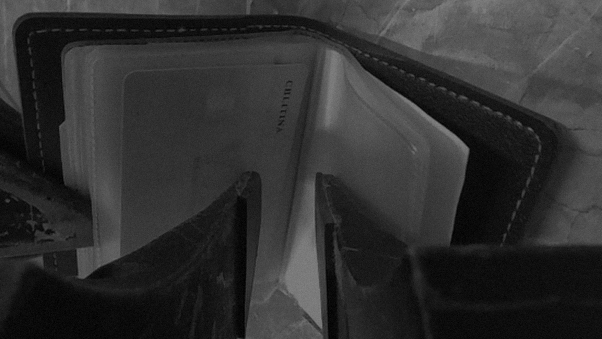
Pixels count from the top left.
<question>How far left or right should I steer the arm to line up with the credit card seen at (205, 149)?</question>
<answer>2.2 cm to the left</answer>
